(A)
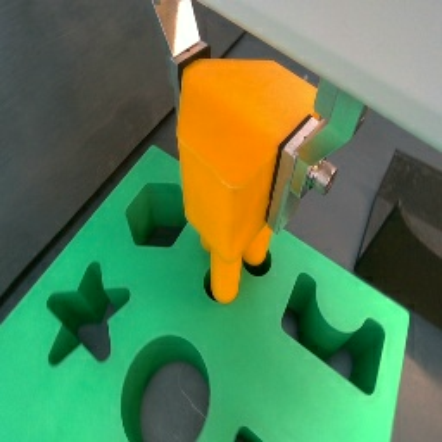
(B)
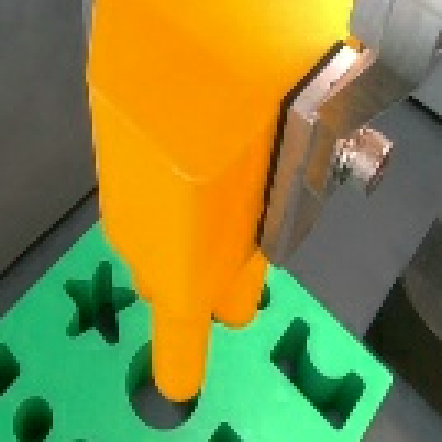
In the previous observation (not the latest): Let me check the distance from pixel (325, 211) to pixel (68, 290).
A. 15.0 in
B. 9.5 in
B
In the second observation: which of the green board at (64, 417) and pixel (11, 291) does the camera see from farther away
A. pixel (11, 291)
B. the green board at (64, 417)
A
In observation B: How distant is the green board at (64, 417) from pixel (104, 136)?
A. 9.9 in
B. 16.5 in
A
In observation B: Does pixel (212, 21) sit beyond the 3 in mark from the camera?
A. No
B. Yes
B
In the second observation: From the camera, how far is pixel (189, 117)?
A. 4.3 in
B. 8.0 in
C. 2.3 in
A
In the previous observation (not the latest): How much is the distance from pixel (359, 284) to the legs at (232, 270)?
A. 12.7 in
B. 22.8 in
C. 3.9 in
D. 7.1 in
C
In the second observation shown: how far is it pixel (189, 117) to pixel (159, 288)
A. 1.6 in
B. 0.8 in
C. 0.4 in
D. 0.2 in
A
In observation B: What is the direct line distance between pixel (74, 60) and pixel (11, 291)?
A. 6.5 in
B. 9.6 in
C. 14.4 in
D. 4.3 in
A
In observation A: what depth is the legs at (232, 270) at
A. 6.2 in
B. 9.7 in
A
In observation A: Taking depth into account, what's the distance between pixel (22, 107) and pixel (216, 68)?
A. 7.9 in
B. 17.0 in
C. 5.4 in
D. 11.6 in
A
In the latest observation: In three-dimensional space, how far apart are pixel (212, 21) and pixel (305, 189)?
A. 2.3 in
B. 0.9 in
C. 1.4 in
C
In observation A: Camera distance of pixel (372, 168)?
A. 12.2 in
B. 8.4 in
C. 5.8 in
A
